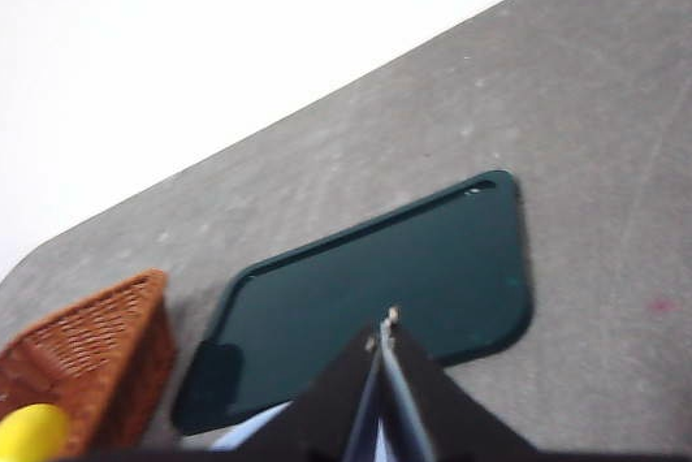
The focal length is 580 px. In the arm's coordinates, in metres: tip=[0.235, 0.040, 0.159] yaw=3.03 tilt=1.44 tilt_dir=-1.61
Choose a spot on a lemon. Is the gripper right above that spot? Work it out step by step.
Lemon: pixel (20, 448)
Going straight down, the gripper lands: below the image
Error right in the image ≈ -0.313 m
Error up in the image ≈ 0.164 m
Image right, in the arm's axes = (cos(yaw), sin(yaw)) = (cos(3.03), sin(3.03)) = (-0.994, 0.111)
Image up, in the arm's axes = (-sin(yaw), cos(yaw)) = (-0.111, -0.994)
Move = error right · image right + error up · image up = -0.313 · (-0.994, 0.111) + 0.164 · (-0.111, -0.994) = (0.293, -0.198) m
Goal = tip + move = (0.235, 0.040) + (0.293, -0.198) = (0.528, -0.158) m
Length of the move = √(0.293² + (-0.198)²) = 0.354 m
Lined up (within 0.02 m)? 0.354 ≥ 0.02, so no
